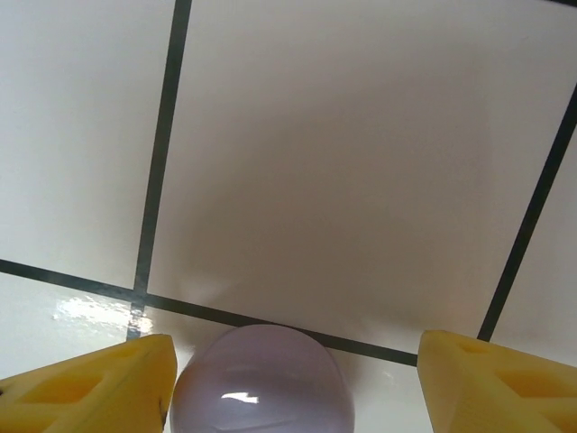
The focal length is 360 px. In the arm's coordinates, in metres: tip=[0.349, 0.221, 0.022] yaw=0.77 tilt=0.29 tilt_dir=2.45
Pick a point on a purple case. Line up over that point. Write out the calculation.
Purple case: at (262, 383)
Going straight down, the gripper lands at: (296, 351)
Error right in the picture ~ -0.008 m
Error up in the picture ~ -0.005 m
Picture right, in the arm's axes = (cos(yaw), sin(yaw)) = (cos(0.77), sin(0.77)) = (0.718, 0.696)
Picture up, in the arm's axes = (-sin(yaw), cos(yaw)) = (-0.696, 0.718)
Move = error right * picture right + error up * picture up = -0.008 * (0.718, 0.696) + (-0.005) * (-0.696, 0.718) = (-0.002, -0.009) m
Goal = tip + move = (0.349, 0.221) + (-0.002, -0.009) = (0.347, 0.212) m
Length of the move = sqrt((-0.002)**2 + (-0.009)**2) = 0.009 m
Lined up before moving (within 0.02 m)? 0.009 < 0.02, so yes
